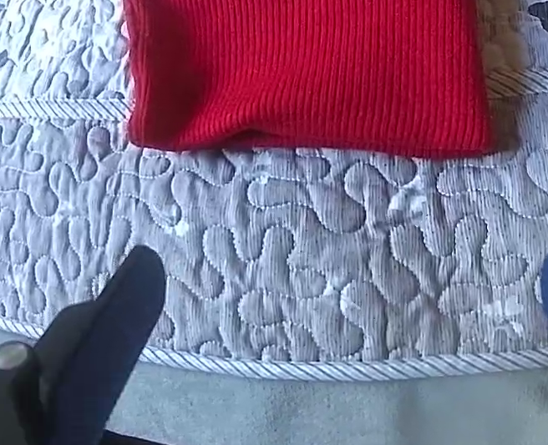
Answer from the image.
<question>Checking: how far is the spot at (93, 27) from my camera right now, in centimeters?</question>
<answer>37.3</answer>
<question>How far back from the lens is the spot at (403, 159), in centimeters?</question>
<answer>27.5</answer>
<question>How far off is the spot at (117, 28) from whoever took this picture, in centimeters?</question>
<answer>36.7</answer>
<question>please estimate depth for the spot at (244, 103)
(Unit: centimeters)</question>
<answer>27.9</answer>
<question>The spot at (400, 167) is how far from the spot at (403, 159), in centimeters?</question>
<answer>0.5</answer>
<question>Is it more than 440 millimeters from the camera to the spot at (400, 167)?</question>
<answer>no</answer>
